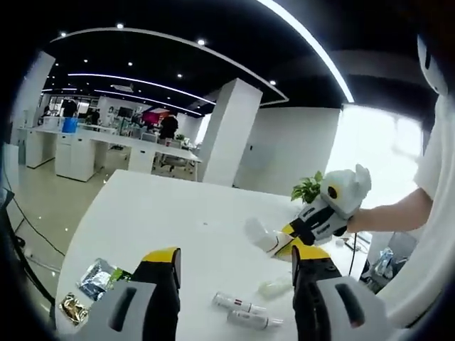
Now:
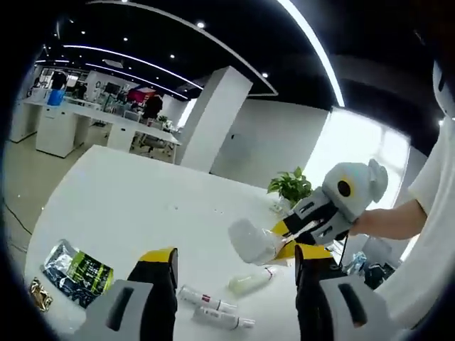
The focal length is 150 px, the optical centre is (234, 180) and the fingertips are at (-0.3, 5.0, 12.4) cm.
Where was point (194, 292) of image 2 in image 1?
[227, 297]
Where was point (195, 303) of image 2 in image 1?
[228, 307]
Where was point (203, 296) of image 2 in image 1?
[235, 301]
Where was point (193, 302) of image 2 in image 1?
[226, 306]
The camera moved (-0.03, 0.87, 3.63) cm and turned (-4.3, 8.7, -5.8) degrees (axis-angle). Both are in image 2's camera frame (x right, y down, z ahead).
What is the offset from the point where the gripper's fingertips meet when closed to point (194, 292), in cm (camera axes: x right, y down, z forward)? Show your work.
Same point in image 1: (227, 297)
Lens distortion: too large to triangulate
Depth by eye ~ 22.7 cm
Right of the camera ~ -7.8 cm
Down from the camera ~ 22.0 cm
From the fingertips = (right, down, depth) - fingertips = (-7.8, 22.0, 22.7) - (-0.3, 5.0, 12.4) = (-7.5, 17.0, 10.3) cm
Is that point where the fingertips would close? no
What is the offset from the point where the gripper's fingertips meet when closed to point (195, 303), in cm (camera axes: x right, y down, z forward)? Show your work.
Same point in image 1: (228, 307)
Lens distortion: too large to triangulate
Depth by eye ~ 21.1 cm
Right of the camera ~ -7.4 cm
Down from the camera ~ 24.0 cm
From the fingertips = (right, down, depth) - fingertips = (-7.4, 24.0, 21.1) - (-0.3, 5.0, 12.4) = (-7.1, 19.0, 8.7) cm
Is that point where the fingertips would close? no
